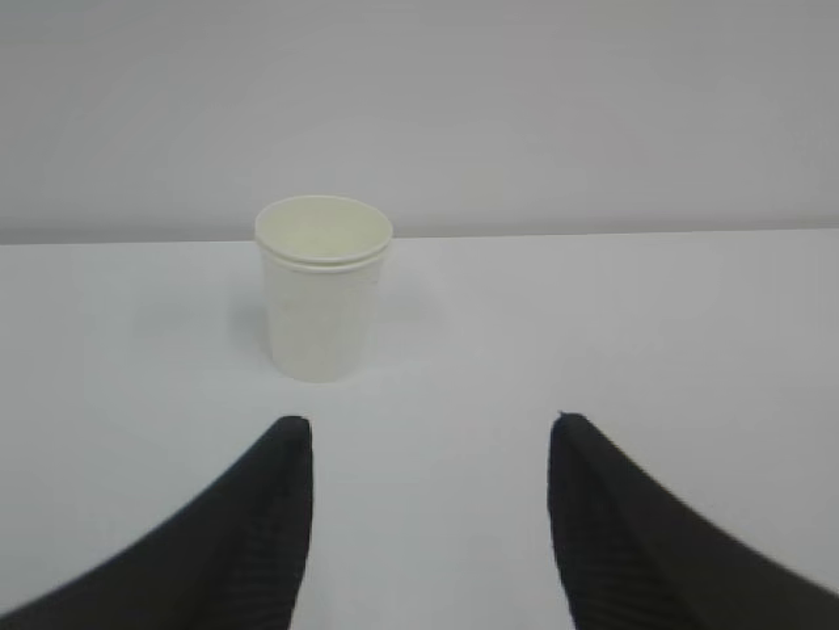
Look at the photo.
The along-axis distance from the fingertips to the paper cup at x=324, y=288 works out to 7.7 inches.
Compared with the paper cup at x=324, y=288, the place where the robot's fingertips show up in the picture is lower.
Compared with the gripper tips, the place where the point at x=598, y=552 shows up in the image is lower.
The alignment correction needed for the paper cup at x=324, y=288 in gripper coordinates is 2.0 inches to the left and 1.5 inches down.
